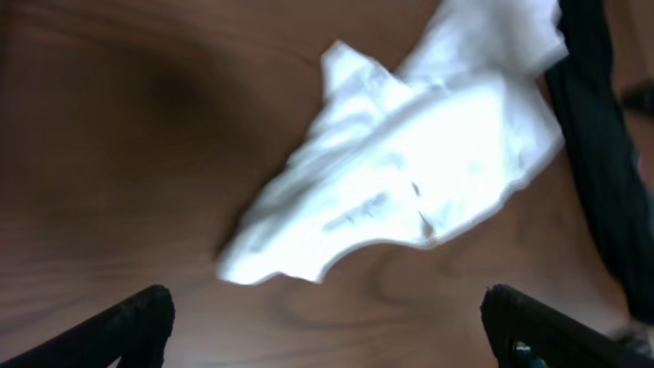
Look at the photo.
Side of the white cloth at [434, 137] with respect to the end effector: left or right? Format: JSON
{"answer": "right"}
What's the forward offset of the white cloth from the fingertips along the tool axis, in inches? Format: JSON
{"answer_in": 11.8}
